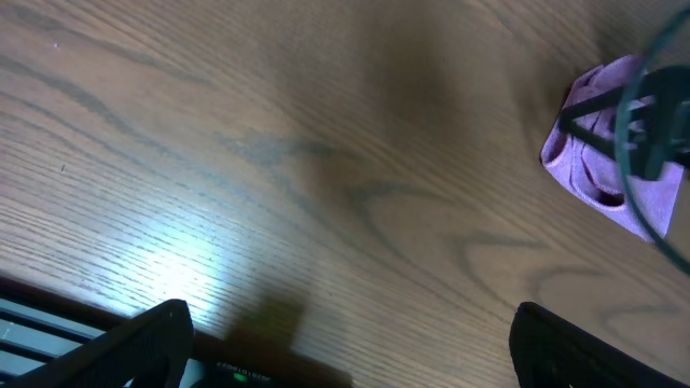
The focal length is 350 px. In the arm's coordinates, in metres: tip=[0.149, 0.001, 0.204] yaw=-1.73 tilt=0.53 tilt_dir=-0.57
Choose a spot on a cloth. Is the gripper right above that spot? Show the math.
Cloth: pixel (583, 170)
Going straight down, the gripper lands at: (288, 239)
Offset right in the image ≈ 0.283 m
Offset up in the image ≈ 0.068 m
Image right, in the arm's axes = (cos(yaw), sin(yaw)) = (cos(-1.73), sin(-1.73)) = (-0.159, -0.987)
Image up, in the arm's axes = (-sin(yaw), cos(yaw)) = (0.987, -0.159)
Move = offset right * image right + offset up * image up = 0.283 * (-0.159, -0.987) + 0.068 * (0.987, -0.159) = (0.022, -0.290) m
Goal = tip + move = (0.149, 0.001) + (0.022, -0.290) = (0.171, -0.289) m
Length of the move = sqrt(0.022^2 + (-0.290)^2) = 0.291 m
Lined up (within 0.02 m)? 0.291 >= 0.02, so no
